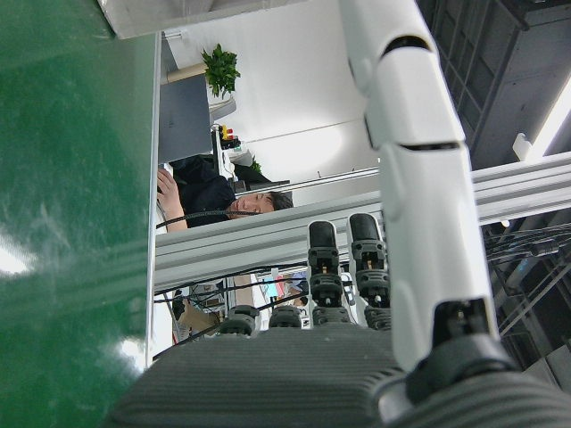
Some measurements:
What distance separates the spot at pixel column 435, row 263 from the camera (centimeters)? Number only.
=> 6.8
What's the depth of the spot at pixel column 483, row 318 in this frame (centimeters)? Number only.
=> 6.6
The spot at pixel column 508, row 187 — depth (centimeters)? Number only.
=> 49.0
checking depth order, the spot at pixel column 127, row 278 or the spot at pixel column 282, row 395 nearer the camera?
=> spot at pixel column 282, row 395
